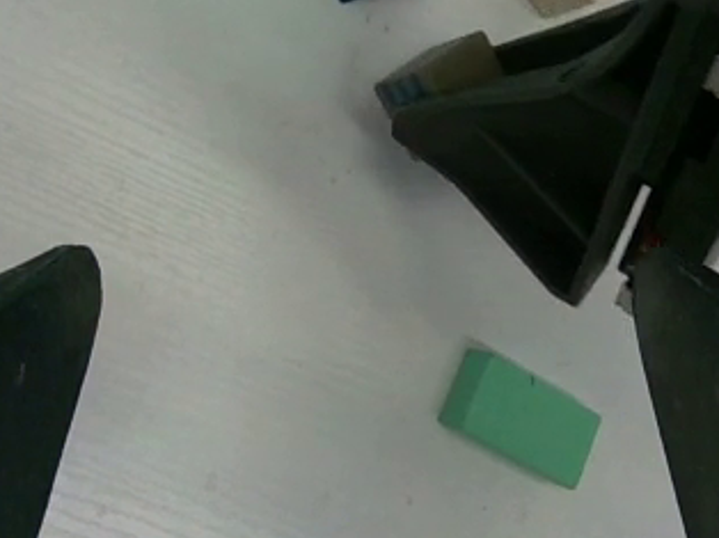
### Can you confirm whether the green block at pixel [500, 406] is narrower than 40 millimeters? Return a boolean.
true

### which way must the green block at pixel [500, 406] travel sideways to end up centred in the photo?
left

